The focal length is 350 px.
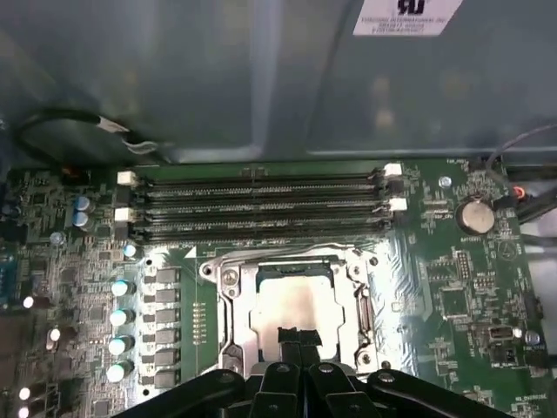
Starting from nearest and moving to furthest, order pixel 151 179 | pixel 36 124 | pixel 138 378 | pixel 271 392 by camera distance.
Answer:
1. pixel 271 392
2. pixel 36 124
3. pixel 138 378
4. pixel 151 179

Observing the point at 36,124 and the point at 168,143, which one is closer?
the point at 36,124

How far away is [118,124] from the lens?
6.60 inches

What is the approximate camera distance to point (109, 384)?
0.578ft

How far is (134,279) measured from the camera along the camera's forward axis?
0.190m

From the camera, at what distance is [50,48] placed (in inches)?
4.61

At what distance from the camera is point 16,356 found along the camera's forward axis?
0.175m

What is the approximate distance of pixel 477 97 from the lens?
0.157 m

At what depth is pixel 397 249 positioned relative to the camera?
0.670 ft

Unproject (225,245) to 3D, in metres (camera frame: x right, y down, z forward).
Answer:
(-0.030, 0.018, 0.198)

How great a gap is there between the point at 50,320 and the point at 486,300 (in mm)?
245

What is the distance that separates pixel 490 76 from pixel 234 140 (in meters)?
0.125

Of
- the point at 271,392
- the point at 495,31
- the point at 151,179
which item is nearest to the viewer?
the point at 271,392

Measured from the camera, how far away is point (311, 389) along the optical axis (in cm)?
10.6

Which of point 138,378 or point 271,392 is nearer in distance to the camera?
point 271,392

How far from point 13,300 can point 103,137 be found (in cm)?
10.1

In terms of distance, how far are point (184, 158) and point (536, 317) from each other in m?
0.227

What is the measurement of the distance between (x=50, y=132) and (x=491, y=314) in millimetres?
256

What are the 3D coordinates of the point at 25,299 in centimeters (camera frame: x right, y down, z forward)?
(-12.8, 4.3, 17.2)

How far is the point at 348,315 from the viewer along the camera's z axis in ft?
0.612

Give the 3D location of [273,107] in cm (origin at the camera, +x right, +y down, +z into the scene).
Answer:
(-0.2, -4.8, 15.7)

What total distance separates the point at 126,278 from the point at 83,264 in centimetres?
2.5

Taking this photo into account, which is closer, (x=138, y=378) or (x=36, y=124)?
(x=36, y=124)
